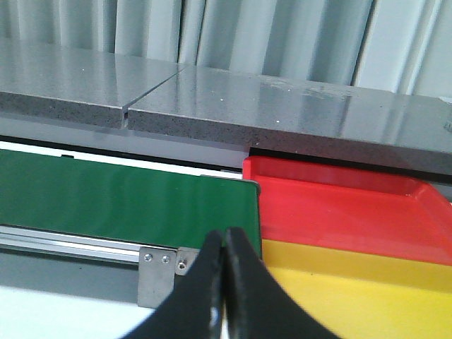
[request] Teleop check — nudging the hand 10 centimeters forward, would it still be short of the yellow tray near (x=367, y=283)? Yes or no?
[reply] yes
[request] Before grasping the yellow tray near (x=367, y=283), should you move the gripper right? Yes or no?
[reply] yes
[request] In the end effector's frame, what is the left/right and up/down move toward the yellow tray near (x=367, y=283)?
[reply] 15.7 centimeters right, 19.6 centimeters down
